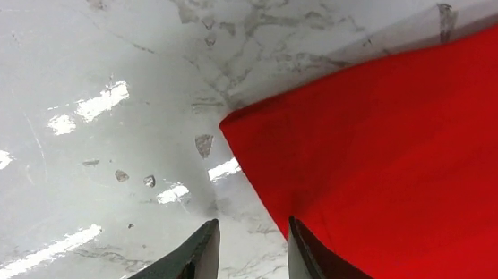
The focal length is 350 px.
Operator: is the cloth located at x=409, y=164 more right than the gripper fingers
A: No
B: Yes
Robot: B
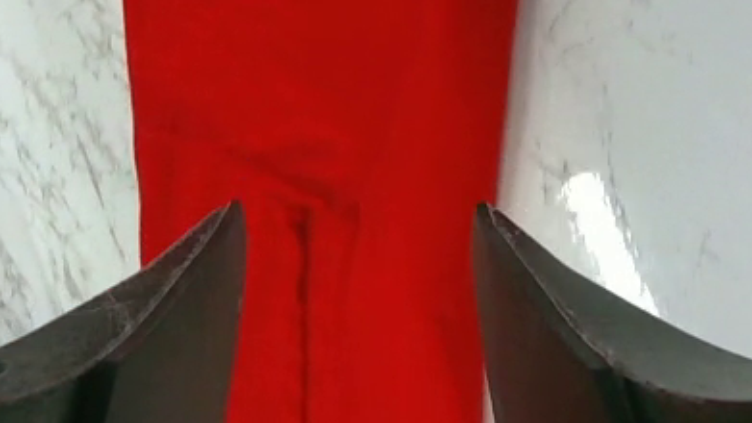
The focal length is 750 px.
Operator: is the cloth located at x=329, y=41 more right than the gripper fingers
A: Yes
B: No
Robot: B
